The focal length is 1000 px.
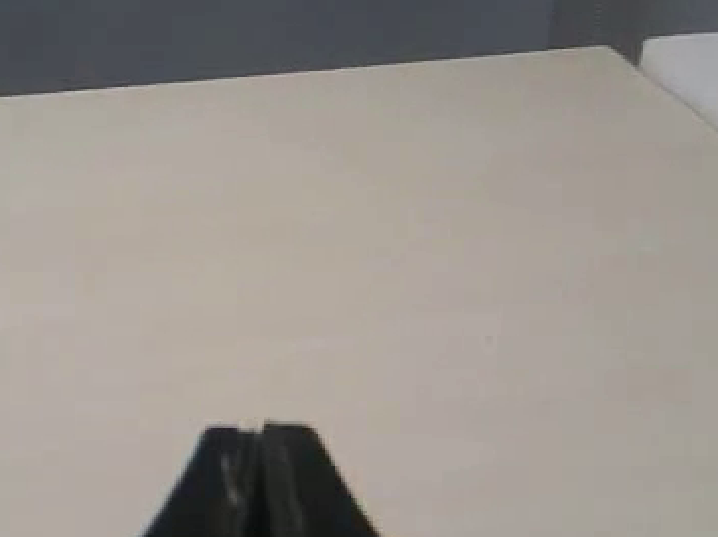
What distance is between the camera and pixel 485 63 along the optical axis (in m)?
0.700

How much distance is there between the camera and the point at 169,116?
0.621 meters

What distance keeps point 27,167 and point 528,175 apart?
0.936 ft

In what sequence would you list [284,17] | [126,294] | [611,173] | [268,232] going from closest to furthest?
[126,294], [268,232], [611,173], [284,17]

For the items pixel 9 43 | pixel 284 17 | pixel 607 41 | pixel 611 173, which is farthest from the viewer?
pixel 607 41

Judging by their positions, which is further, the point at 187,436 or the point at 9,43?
the point at 9,43

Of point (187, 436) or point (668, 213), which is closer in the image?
point (187, 436)

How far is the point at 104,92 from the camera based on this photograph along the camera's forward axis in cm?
65.1

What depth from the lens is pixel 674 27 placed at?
3.375 ft

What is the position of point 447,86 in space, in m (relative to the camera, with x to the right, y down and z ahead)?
(0.058, -0.122, 0.669)

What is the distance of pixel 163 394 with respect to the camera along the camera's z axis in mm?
405

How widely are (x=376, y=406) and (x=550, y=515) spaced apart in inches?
3.13

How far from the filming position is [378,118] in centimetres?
62.6

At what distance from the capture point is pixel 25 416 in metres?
0.392

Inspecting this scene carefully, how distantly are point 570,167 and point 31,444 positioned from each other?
33.8 cm

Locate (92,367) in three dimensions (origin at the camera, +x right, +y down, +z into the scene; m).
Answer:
(-0.113, 0.042, 0.418)

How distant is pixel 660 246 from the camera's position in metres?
0.510

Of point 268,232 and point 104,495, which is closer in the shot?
point 104,495

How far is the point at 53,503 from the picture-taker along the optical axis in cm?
35.5

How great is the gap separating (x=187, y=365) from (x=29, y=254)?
12.3 cm

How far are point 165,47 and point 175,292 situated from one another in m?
0.485

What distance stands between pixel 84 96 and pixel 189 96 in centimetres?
7.0

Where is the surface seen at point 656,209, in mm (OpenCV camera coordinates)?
(154, -31, 539)
